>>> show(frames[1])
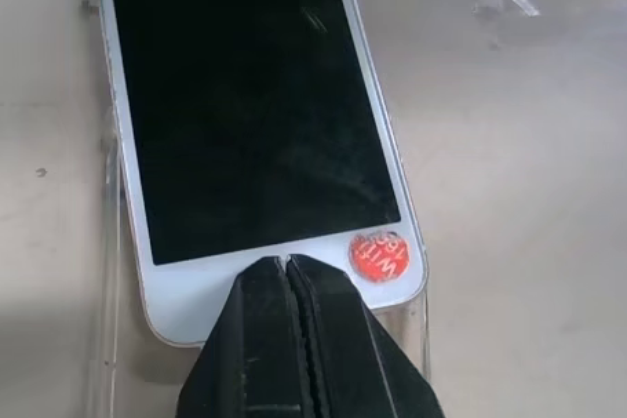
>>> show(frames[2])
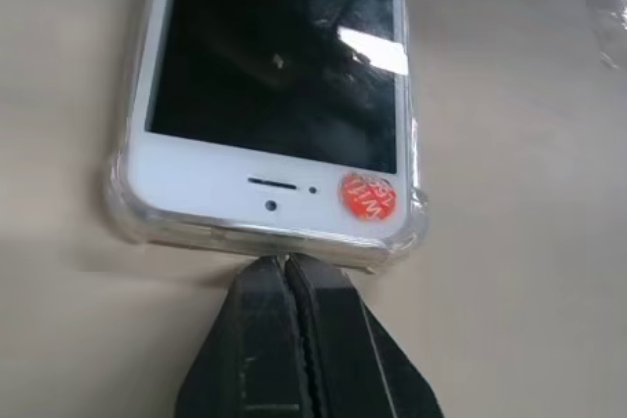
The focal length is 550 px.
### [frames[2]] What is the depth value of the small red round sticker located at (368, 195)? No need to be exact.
0.11 metres.

